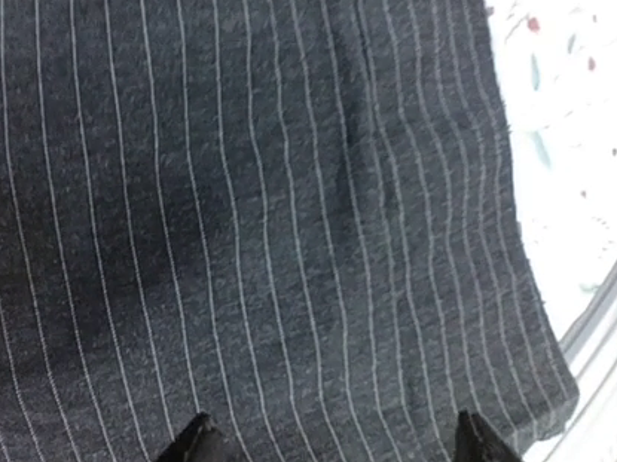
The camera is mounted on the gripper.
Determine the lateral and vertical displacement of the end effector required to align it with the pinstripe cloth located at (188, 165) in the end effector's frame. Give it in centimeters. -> left by 4.9; up by 2.3
